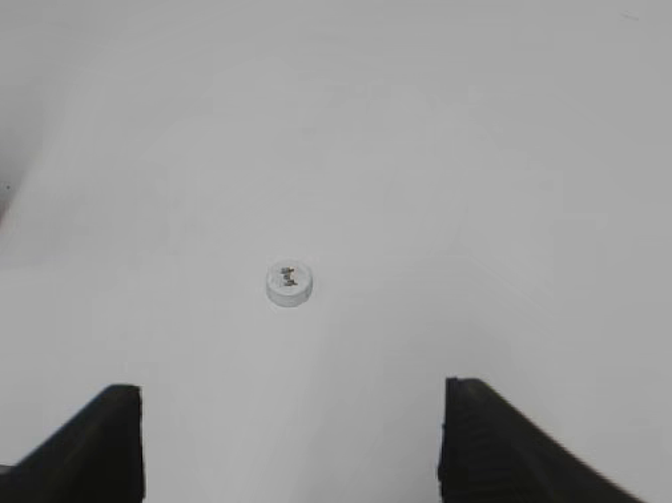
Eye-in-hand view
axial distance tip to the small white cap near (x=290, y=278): 28.3 centimetres
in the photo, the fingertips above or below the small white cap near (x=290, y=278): below
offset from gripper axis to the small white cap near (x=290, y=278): right 0.2 centimetres, down 8.9 centimetres
